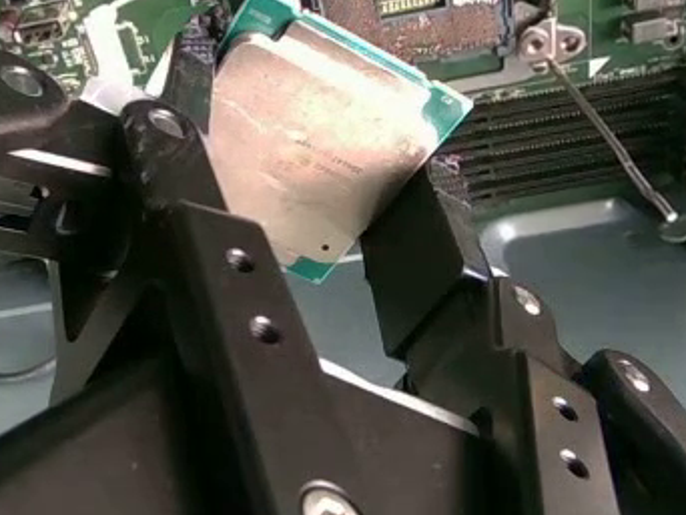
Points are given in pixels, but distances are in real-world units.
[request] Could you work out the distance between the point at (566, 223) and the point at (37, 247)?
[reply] 0.218 metres
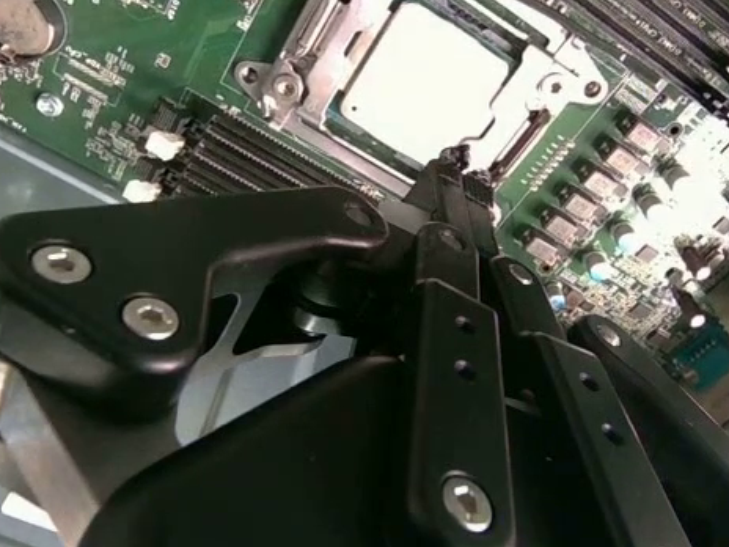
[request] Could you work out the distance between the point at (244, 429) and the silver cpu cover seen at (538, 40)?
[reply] 0.156 metres
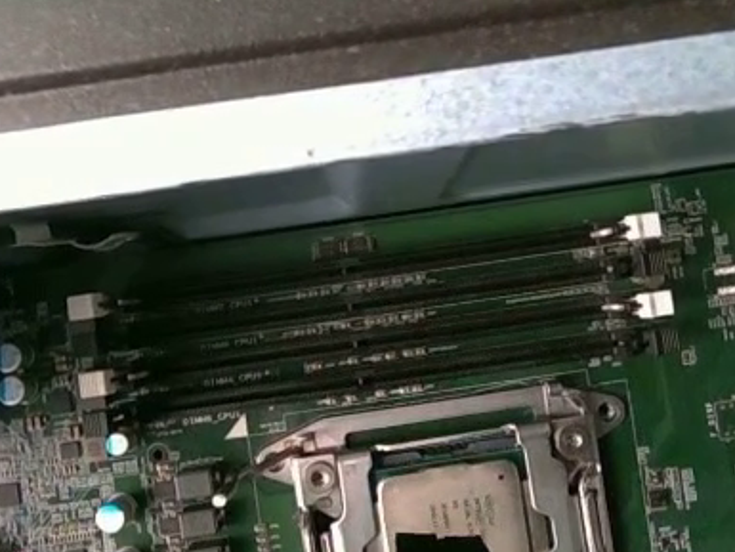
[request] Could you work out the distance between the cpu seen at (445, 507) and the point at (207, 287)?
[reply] 0.089 metres
